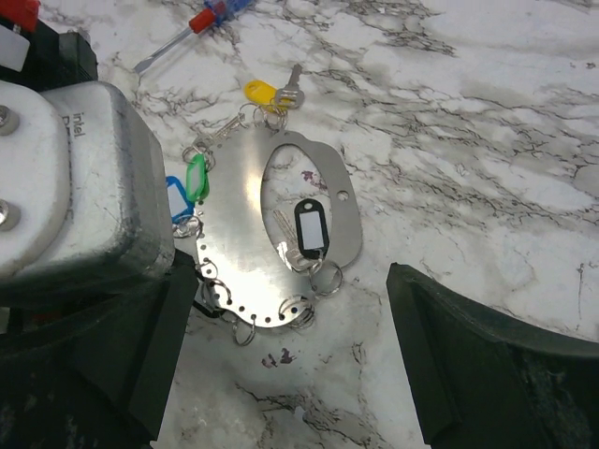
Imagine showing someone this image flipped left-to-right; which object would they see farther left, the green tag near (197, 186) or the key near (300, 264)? The key
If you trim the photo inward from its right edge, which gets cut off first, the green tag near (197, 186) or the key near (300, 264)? The key
